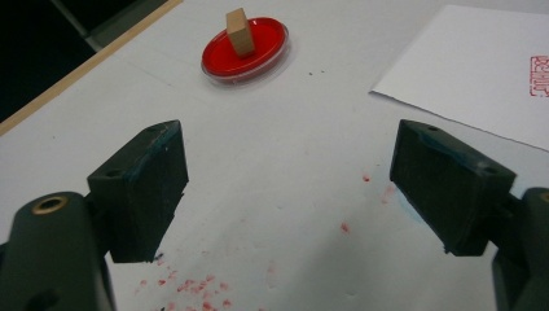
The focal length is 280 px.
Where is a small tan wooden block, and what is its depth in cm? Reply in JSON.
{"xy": [238, 33], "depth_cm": 21.1}
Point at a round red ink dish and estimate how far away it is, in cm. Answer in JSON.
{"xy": [227, 69], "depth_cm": 22.3}
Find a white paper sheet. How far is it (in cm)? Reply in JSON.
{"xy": [469, 73], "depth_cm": 16.8}
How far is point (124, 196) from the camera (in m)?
0.07
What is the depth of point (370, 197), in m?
0.14
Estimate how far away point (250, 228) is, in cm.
15.2
